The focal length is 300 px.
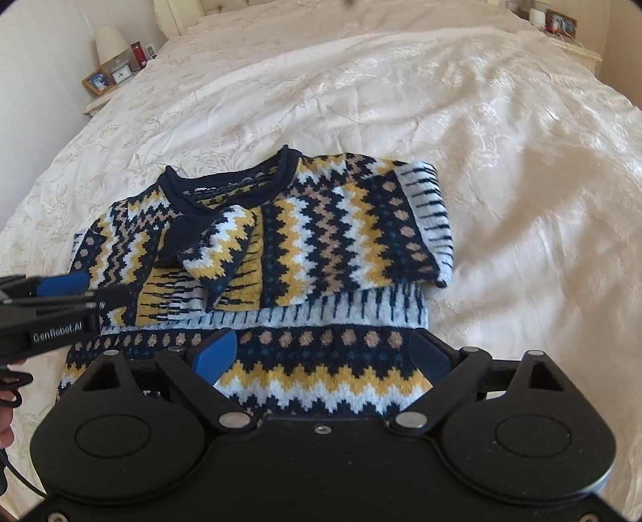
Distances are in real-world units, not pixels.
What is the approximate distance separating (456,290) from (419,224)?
0.073 m

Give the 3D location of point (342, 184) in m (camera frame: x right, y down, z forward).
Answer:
(0.019, -0.086, 0.320)

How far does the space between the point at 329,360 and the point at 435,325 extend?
9.0 cm

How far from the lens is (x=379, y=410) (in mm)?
191

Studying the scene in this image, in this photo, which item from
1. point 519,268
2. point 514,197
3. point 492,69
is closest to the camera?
point 519,268

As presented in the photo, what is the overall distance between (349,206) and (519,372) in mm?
249

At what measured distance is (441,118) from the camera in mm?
358

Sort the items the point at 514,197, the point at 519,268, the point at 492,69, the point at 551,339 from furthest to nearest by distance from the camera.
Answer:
the point at 492,69
the point at 514,197
the point at 519,268
the point at 551,339

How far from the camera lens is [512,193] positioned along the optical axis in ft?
0.910

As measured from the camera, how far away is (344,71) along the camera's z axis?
1.569ft

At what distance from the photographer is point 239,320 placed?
10.11 inches

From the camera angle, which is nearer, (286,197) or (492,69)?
(286,197)

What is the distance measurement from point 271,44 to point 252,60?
151mm

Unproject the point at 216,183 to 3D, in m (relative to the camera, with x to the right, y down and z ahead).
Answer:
(-0.141, -0.105, 0.365)

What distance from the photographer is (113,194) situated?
38.4 cm

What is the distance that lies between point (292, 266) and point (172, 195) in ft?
0.712

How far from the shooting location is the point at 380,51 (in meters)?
0.546

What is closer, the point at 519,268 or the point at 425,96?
the point at 519,268

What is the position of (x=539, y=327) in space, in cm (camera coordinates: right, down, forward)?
(18.1, 5.4, 20.1)

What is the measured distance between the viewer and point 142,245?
1.020 feet

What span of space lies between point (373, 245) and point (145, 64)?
1.927 metres

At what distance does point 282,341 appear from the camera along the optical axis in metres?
0.238

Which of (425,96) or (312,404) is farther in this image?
(425,96)
